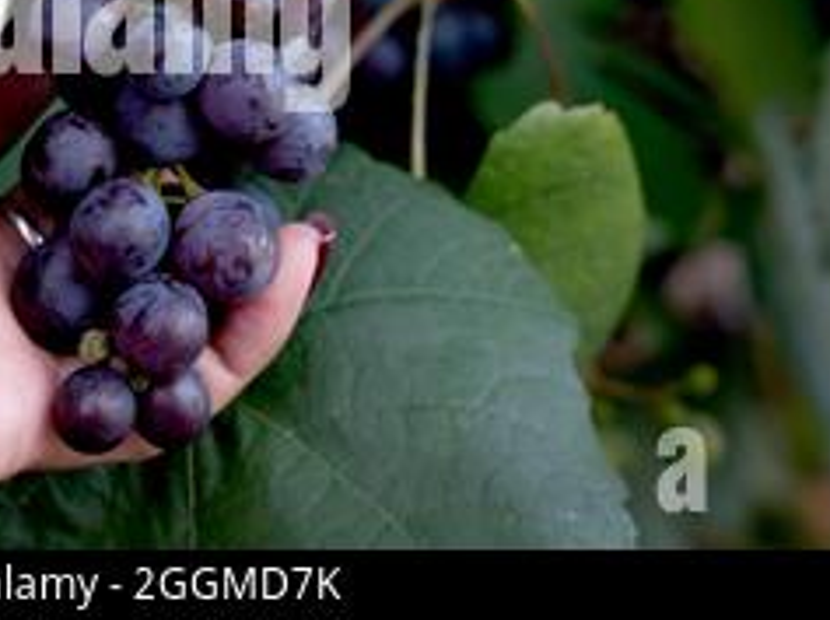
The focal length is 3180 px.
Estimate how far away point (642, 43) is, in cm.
72.7
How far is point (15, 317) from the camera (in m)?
0.524
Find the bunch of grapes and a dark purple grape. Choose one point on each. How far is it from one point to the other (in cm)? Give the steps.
Bunch of grapes: pixel (201, 96), depth ≈ 50.1 cm
Dark purple grape: pixel (54, 299), depth ≈ 51.0 cm
Difference across the image ≈ 4.0 cm
Depth difference = 51.0 − 50.1 = 0.9 cm
Distance = √(difference across the image² + depth difference²) = √(4.0² + 0.9²) = 4.1 cm
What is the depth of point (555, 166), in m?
0.587
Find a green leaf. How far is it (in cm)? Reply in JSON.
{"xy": [369, 411], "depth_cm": 54.8}
